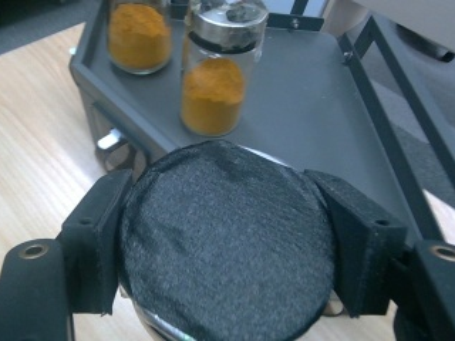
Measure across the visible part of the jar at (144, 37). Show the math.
Actual size ≈ 5.7 cm
Edge pixels: (108, 37), (169, 37)
Apparent size = 169 - 108 = 61 px
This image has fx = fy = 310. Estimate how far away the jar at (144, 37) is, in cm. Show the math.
Depth = focal length · actual size / apparent size = 310 · 5.7 / 61 = 29.0 cm
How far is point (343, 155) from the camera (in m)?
0.296
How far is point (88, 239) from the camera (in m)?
0.068
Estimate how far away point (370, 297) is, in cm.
7.4
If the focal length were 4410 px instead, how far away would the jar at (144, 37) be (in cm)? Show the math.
Depth = focal length · actual size / apparent size = 4410 · 5.7 / 61 = 412.1 cm
